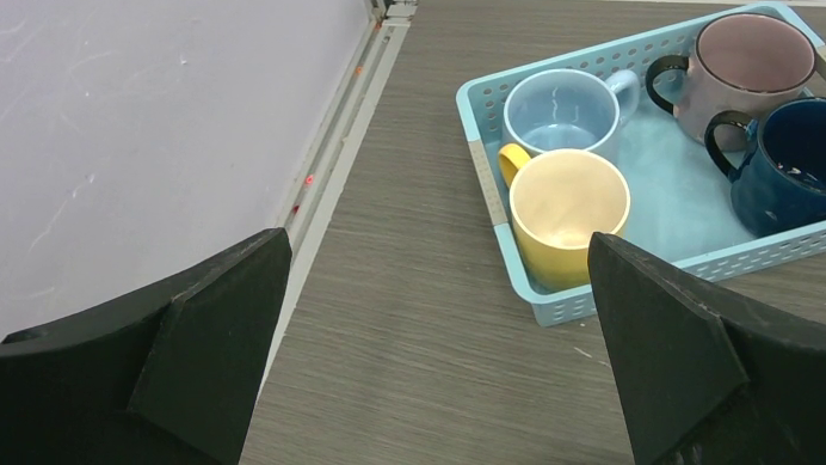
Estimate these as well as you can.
Measured at the fingertips, my distance to the mauve mug at 746,65 is 375 mm.
To line the gripper up with the cream-yellow mug at 567,208, it needs to move 87 mm right.
The side offset from the fingertips to the navy mug at 824,160 works out to 300 mm right.
In this image, the light blue mug at 561,112 sits on the gripper's right.
With respect to the gripper tips, the lateral displacement of the light blue basket at 776,250 is 237 mm right.
